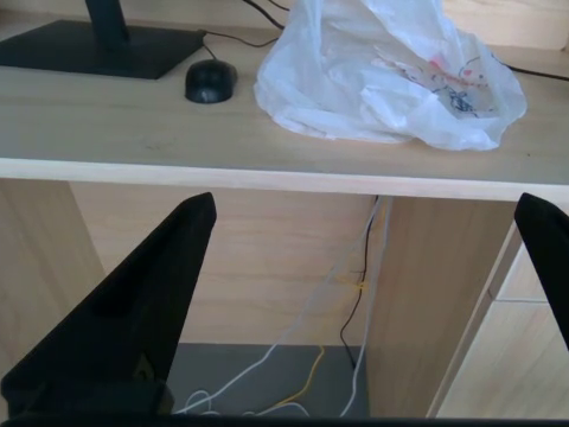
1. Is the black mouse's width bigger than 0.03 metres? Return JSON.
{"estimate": true}
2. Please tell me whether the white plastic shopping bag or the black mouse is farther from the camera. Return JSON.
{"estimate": "black mouse"}
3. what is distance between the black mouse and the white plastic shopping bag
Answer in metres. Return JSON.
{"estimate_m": 0.202}
